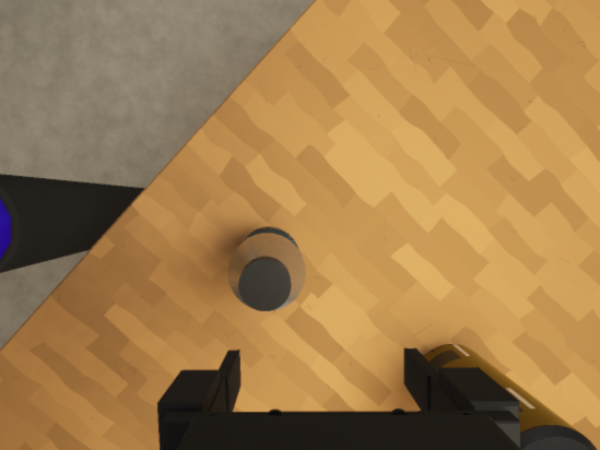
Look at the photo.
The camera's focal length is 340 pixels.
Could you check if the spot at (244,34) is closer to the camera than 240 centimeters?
yes
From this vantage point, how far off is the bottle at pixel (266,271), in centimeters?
around 19.2 centimeters
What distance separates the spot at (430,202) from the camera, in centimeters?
around 30.9 centimeters
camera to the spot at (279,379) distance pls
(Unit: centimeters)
around 31.1 centimeters
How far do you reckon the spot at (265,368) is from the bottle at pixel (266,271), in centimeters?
around 15.9 centimeters
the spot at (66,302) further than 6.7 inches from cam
yes
